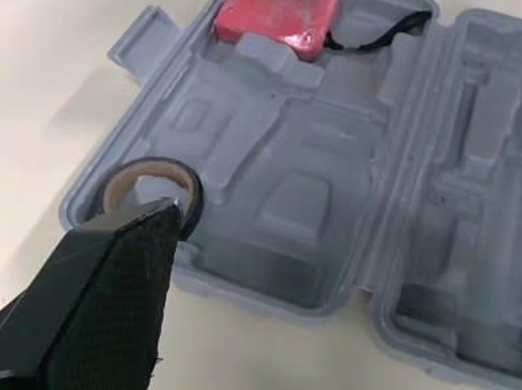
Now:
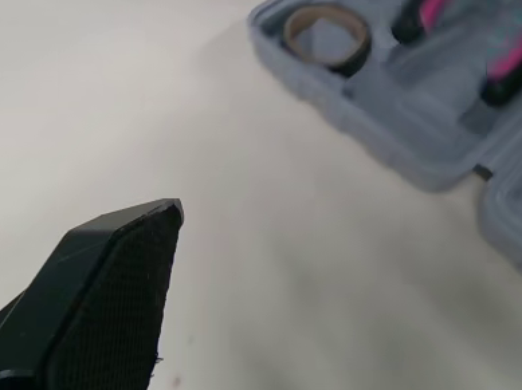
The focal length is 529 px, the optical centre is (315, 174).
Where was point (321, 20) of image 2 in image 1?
[140, 179]
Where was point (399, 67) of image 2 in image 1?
[237, 201]
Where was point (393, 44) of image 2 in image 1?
[224, 177]
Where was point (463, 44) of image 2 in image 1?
[293, 148]
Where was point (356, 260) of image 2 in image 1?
out of view
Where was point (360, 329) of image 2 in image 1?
out of view
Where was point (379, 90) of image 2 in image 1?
[227, 236]
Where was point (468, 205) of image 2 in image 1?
[359, 326]
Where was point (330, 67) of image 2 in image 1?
hidden
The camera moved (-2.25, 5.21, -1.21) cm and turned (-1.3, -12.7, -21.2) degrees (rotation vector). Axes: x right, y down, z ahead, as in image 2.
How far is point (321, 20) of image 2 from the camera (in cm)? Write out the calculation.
In image 1: (140, 179)
Lens distortion: small
Without the rotation = (140, 179) rotated by (1.3, 12.7, 21.2) degrees = (272, 127)
Parallax in y = 127 − 20 = 107 px
Pixels from centre = 127 − 174 = -47 px
Depth = (focal length × move down − pixels from centre × move ahead) ÷ parallax = (529 × 5.21 − (-47) × (-1.21)) ÷ 107 = (2756.09 − 56.87) ÷ 107 = 2699.22 ÷ 107 = 25.2 cm
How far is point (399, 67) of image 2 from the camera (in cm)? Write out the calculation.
In image 1: (237, 201)
Lens distortion: small
Without the rotation = (237, 201) rotated by (1.3, 12.7, 21.2) degrees = (350, 181)
Parallax in y = 181 − 67 = 114 px
Pixels from centre = 181 − 174 = 7 px
Depth = (focal length × move down − pixels from centre × move ahead) ÷ parallax = (529 × 5.21 − 7 × (-1.21)) ÷ 114 = (2756.09 − (-8.47)) ÷ 114 = 2764.56 ÷ 114 = 24.3 cm
